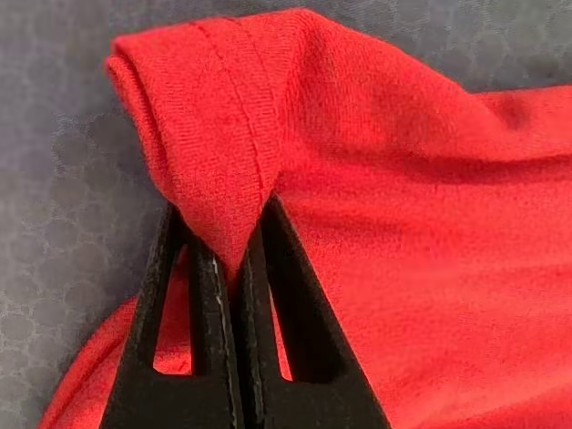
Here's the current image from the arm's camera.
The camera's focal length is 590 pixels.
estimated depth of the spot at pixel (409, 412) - 5.7in
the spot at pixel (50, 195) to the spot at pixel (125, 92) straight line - 1.3in
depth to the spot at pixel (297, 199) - 4.8in
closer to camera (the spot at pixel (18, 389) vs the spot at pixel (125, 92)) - The spot at pixel (125, 92)
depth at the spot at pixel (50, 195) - 4.6in
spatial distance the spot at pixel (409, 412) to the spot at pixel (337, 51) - 3.3in
